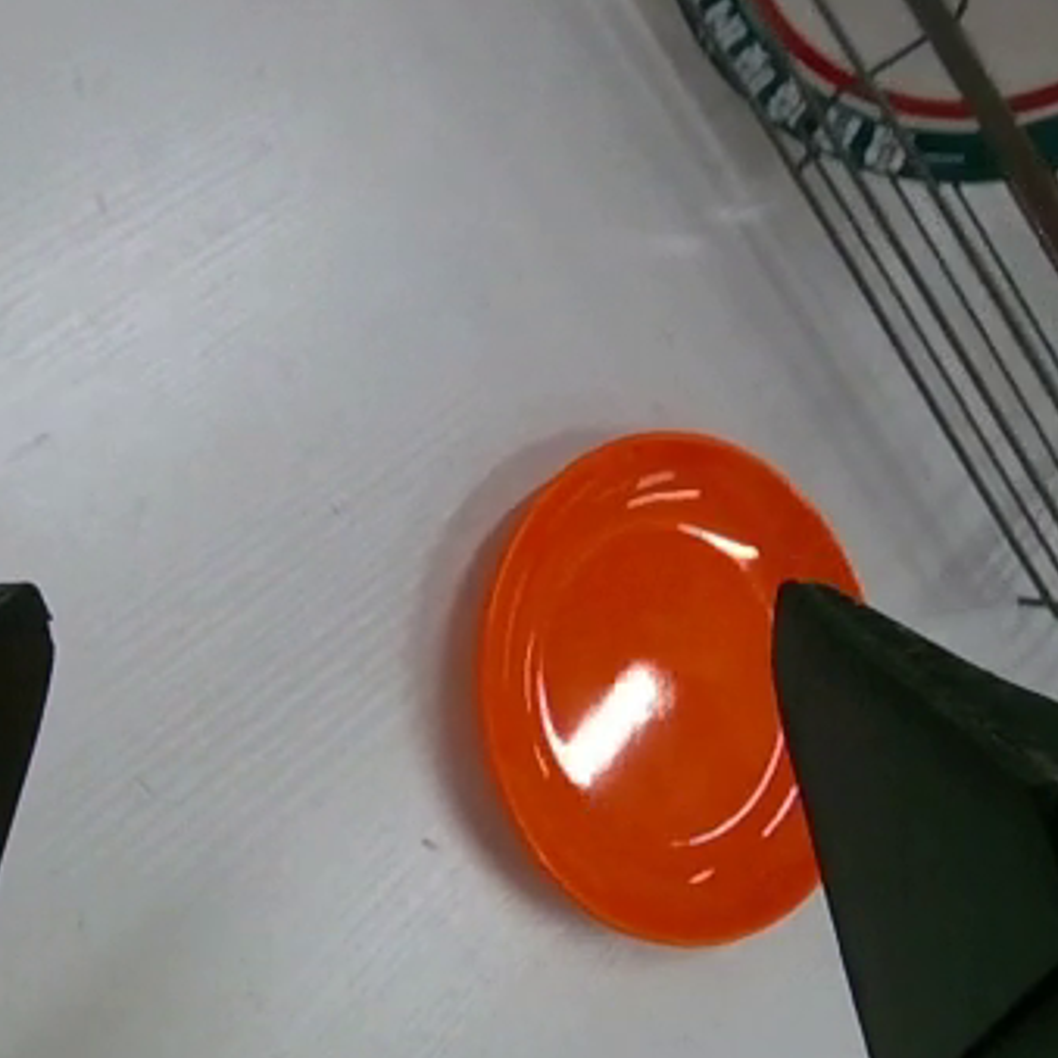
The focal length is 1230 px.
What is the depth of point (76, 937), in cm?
28.6
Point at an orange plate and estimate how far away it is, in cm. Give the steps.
Pixel: (622, 669)
Opposite edges: (624, 930), (693, 436)
Size in pixels = √((693 − 624)² + (930 − 436)²) = 499 px
Actual size ≈ 14.7 cm
Distance = focal length × actual size / size in pixels = 1230 × 14.7 / 499 = 36.2 cm
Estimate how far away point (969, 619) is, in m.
0.449
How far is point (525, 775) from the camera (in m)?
0.337
